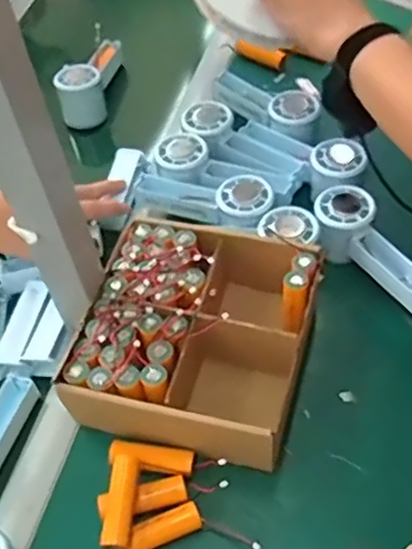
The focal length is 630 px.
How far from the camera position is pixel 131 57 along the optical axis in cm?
200.4

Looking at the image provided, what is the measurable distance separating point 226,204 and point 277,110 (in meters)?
0.156

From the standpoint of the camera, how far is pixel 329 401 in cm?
55.1

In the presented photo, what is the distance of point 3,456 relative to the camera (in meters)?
0.526

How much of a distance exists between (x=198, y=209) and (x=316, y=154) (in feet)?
0.440

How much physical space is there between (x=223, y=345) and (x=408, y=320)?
17.8cm

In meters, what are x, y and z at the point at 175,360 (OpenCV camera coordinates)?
(-0.025, 0.072, 0.514)

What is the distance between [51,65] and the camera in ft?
3.992

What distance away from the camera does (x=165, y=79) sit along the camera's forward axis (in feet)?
6.721

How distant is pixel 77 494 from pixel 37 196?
0.829 ft

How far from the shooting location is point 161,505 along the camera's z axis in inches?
18.97

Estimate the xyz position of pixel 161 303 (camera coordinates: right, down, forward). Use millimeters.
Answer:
(-39, 26, 538)

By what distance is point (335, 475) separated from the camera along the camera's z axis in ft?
1.665

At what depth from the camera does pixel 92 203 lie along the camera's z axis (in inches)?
26.41

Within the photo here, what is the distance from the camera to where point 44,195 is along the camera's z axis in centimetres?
44.9

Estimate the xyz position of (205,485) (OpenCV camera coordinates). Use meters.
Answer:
(-0.001, 0.172, 0.493)

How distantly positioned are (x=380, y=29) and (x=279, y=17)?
101 mm

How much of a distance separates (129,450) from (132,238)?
197 mm
